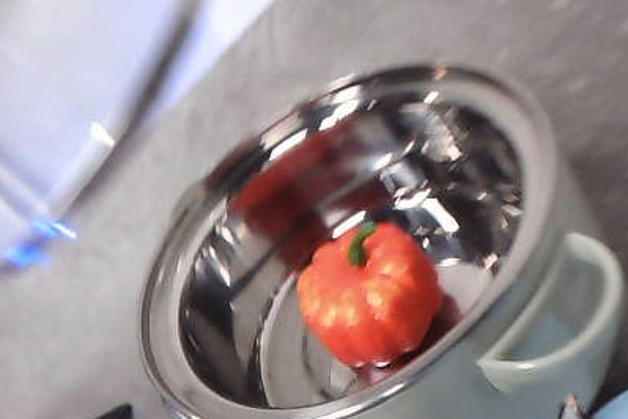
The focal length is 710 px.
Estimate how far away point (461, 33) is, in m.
0.640
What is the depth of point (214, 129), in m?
0.765
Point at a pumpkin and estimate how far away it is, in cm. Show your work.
Location: (370, 295)
Edges: (317, 340), (423, 252)
Size in the image = sqrt((423 - 317)**2 + (340 - 252)**2) = 138 px
Real size ~ 7.4 cm
Distance = focal length * real size / size in the image = 710 * 7.4 / 138 = 38.1 cm
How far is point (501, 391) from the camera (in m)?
0.296
